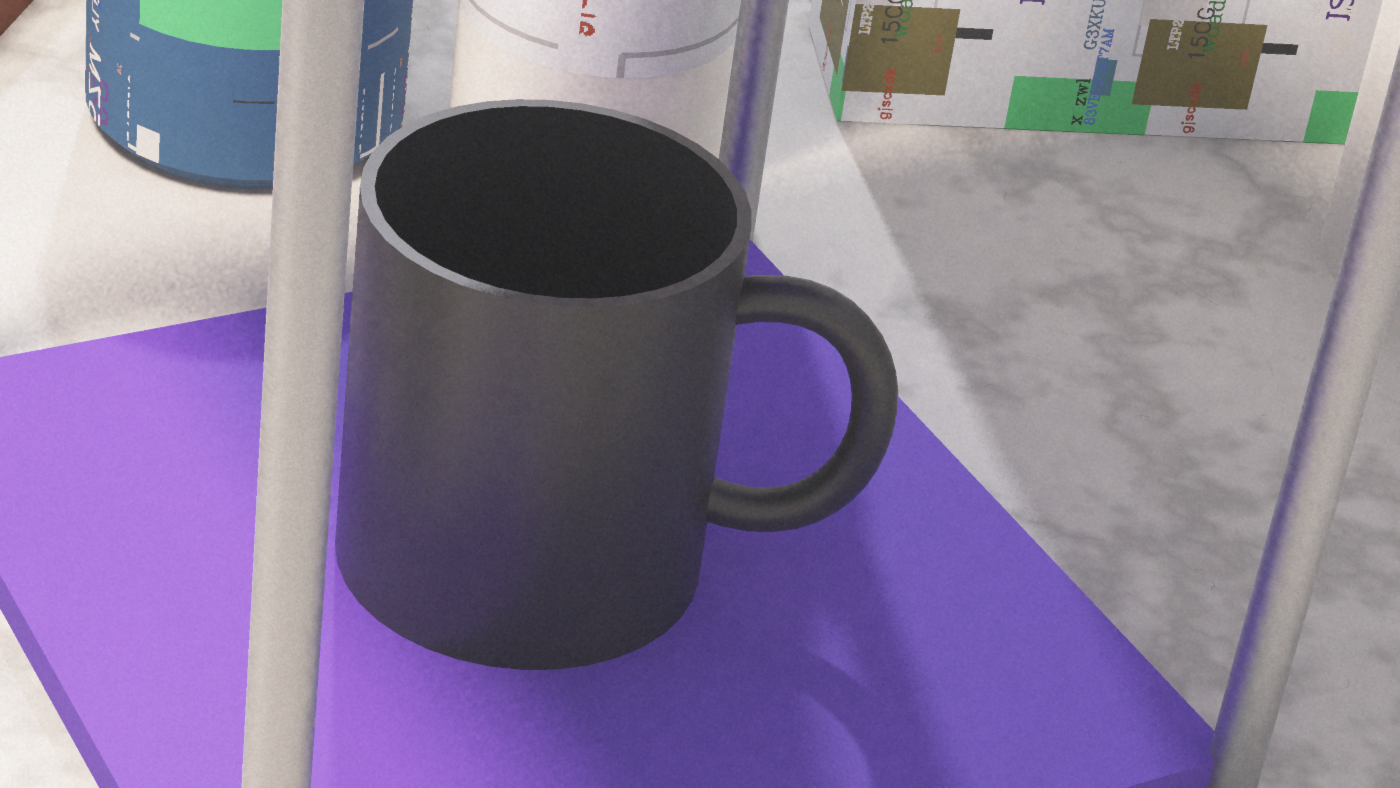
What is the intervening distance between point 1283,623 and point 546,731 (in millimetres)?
154

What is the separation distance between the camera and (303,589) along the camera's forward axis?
1.771ft

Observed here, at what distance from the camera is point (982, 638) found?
73.0 centimetres

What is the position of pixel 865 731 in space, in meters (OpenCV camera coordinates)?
(0.035, 0.072, 0.699)

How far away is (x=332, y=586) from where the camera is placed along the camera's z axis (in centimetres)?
71.8

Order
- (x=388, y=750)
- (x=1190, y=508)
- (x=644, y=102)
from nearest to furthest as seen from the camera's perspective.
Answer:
1. (x=388, y=750)
2. (x=1190, y=508)
3. (x=644, y=102)

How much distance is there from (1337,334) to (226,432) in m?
0.262

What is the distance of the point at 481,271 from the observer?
73.4 cm

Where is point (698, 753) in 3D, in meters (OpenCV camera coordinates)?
(0.000, 0.075, 0.687)

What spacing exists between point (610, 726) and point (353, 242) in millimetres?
206

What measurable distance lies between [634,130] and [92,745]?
174mm

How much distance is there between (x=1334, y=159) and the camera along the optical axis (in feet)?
3.112

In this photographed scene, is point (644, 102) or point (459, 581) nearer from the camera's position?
point (459, 581)

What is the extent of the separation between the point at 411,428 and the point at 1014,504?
0.579 feet

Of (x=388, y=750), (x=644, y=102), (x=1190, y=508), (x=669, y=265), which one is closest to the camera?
(x=388, y=750)

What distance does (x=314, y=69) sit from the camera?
48.4 cm

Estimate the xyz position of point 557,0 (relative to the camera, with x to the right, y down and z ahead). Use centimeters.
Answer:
(-3.7, -10.1, 84.5)

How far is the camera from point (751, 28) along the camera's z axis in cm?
82.5

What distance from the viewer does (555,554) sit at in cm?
68.5

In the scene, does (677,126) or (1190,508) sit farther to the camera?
(677,126)

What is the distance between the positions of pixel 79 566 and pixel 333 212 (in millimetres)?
237

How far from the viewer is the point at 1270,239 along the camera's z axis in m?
0.907

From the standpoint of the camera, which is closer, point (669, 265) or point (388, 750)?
point (388, 750)
